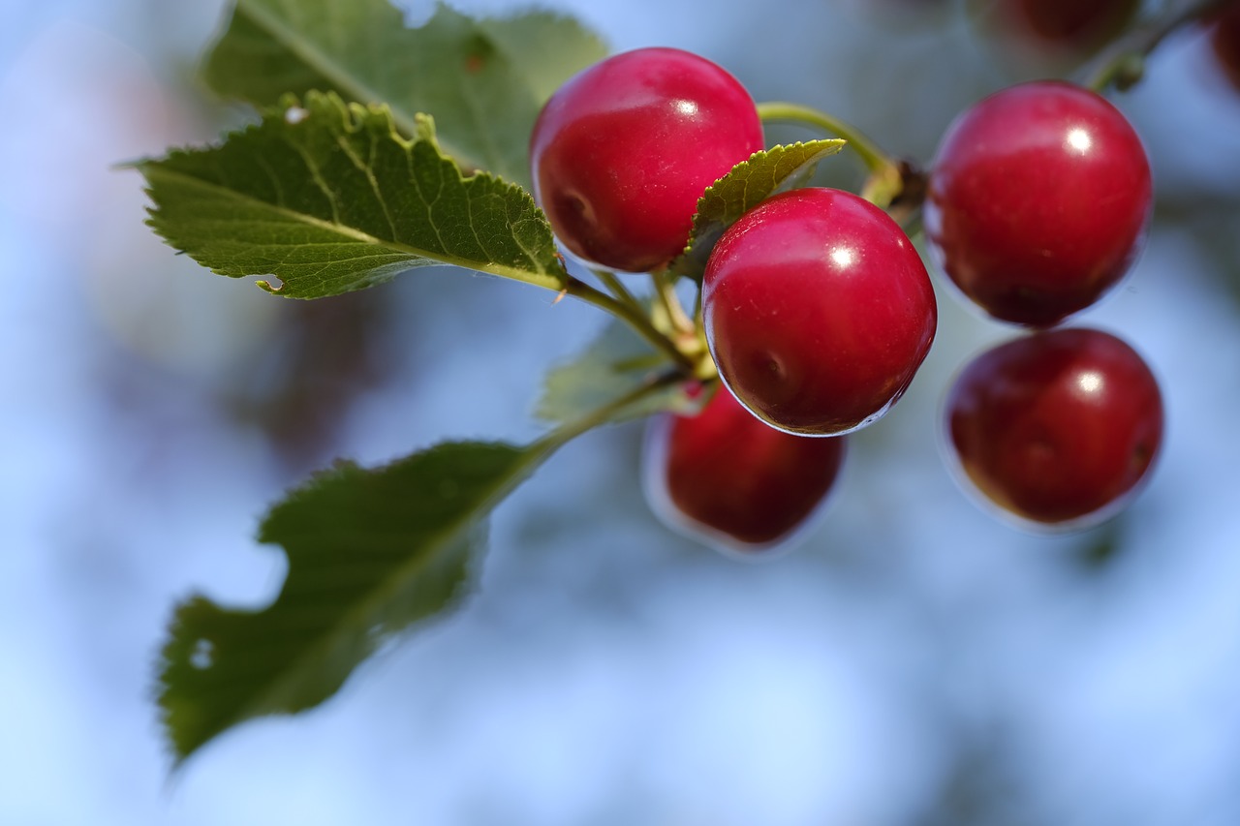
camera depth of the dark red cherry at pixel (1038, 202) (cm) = 13
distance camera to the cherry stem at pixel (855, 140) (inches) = 5
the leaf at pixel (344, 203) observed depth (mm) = 112
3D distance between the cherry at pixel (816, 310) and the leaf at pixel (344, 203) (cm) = 3
